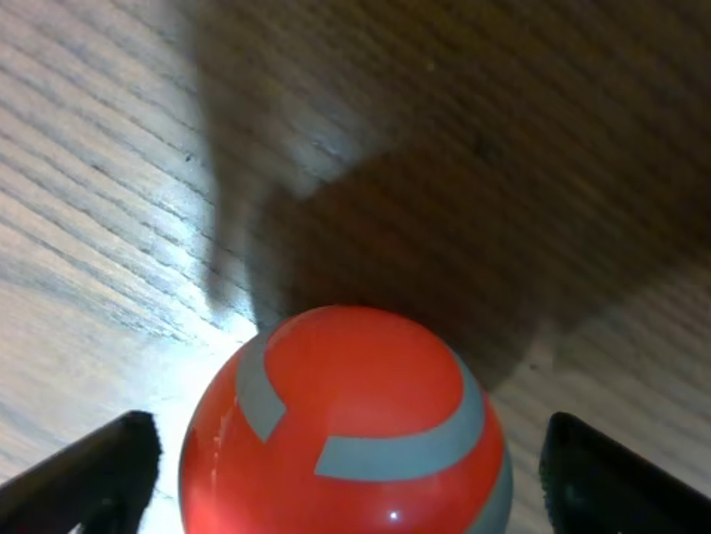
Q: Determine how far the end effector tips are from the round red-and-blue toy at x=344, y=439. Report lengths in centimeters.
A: 3.0 cm.
